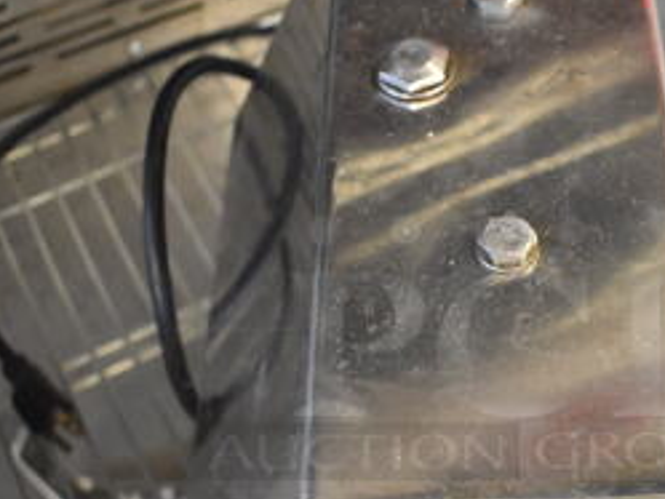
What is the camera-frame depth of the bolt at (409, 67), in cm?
34.8
